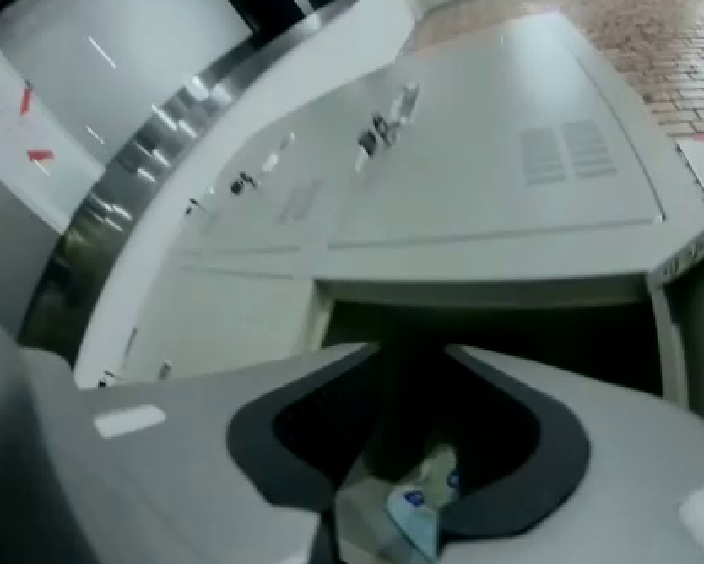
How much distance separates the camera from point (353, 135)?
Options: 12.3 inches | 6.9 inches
12.3 inches
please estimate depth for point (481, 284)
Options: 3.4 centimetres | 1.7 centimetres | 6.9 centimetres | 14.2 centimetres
14.2 centimetres
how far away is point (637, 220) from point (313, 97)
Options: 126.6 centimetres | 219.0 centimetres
126.6 centimetres
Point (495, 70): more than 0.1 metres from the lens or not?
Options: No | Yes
Yes
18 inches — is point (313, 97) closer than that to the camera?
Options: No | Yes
No
